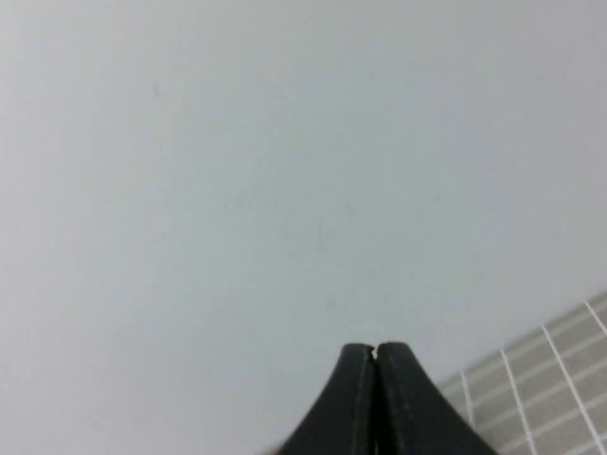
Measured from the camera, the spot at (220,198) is 0.504 metres away.
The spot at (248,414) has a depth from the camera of 0.600 metres.
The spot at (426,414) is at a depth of 0.084 metres.
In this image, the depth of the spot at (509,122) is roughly 0.493 metres.
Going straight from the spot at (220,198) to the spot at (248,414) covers 0.240 metres.
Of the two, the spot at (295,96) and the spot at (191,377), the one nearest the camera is the spot at (295,96).
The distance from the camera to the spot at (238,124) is 0.474 metres.
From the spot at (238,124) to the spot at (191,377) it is 0.261 metres.
